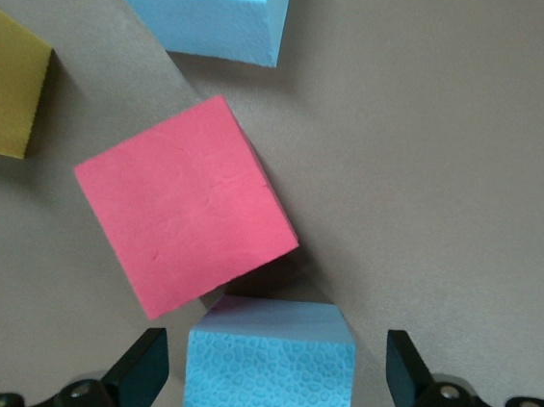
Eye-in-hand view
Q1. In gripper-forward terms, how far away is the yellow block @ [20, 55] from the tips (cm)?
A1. Counting only the direction the gripper points, the yellow block @ [20, 55] is ahead of the jaw tips by 2.1 cm.

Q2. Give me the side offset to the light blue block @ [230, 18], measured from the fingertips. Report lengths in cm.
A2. The side-to-side move that centers the gripper on the light blue block @ [230, 18] is 1.8 cm left.

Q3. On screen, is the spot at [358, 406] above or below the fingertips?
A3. The spot at [358, 406] appears below the fingertips in the camera image.

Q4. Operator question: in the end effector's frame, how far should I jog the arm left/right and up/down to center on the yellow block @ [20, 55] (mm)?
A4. Aligning the claw with the yellow block @ [20, 55] in the gripper's frame takes 121 mm left and 135 mm up.

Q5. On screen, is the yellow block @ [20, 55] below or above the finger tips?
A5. The yellow block @ [20, 55] appears above the finger tips in the image.

